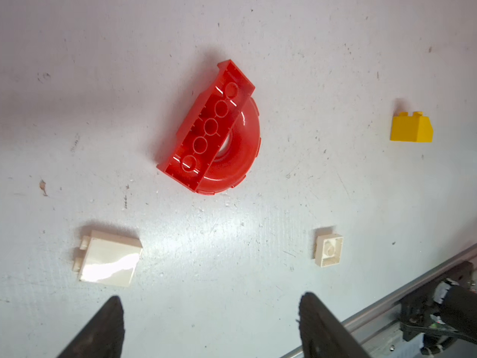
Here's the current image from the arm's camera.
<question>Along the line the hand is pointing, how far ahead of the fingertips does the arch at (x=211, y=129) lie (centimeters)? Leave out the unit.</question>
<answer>12.9</answer>
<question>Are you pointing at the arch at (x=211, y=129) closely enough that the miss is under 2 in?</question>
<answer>yes</answer>
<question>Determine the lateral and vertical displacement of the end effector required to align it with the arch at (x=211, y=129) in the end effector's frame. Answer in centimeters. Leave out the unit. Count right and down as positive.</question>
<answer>0.3, -2.3</answer>
